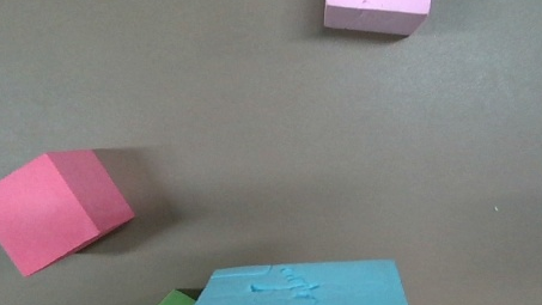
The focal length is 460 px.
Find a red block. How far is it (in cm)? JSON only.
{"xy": [56, 203], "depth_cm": 29.1}
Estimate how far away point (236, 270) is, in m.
0.156
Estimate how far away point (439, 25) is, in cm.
33.4
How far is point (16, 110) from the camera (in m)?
0.338
